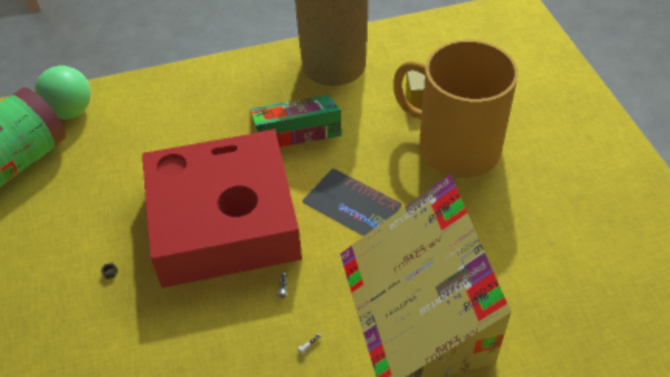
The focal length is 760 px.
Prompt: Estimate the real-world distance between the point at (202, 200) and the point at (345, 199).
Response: 143 millimetres

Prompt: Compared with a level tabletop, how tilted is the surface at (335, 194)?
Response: 0 degrees

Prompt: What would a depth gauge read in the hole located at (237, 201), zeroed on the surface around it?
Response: 42 millimetres

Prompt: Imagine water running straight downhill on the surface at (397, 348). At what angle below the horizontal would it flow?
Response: 40 degrees

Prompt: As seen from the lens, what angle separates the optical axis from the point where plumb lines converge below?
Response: 40 degrees

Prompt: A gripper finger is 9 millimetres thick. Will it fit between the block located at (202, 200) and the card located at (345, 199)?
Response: yes

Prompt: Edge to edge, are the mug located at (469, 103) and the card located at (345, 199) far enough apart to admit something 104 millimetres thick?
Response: no

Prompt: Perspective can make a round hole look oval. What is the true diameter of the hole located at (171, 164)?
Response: 29 millimetres

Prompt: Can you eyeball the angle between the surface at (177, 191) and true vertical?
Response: 90 degrees

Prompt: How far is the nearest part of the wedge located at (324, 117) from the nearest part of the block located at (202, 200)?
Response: 18 millimetres

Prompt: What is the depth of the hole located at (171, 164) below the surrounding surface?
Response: 7 millimetres

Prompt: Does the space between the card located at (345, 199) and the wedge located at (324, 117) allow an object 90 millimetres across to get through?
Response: no

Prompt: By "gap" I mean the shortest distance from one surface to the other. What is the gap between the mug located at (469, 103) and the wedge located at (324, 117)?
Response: 58 millimetres

